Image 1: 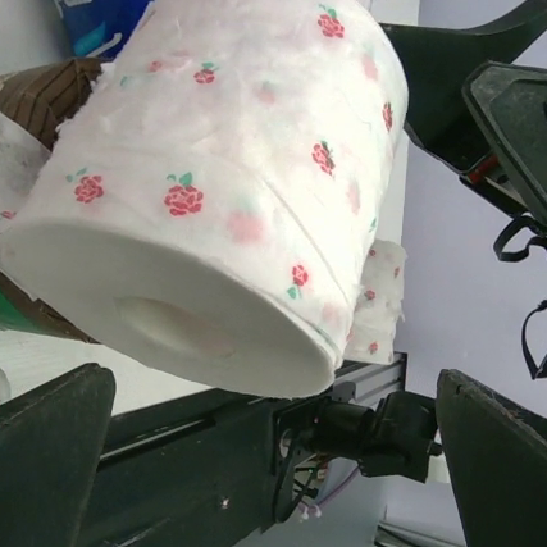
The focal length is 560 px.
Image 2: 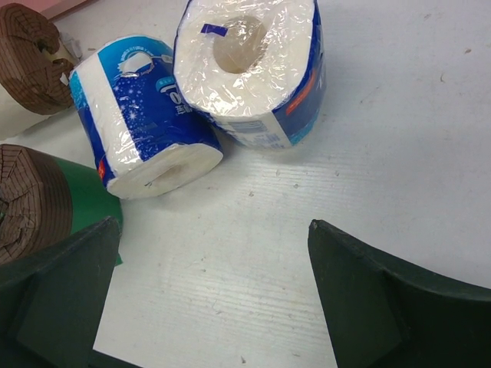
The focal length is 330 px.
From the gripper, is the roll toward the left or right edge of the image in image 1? left
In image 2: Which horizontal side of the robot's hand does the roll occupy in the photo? left
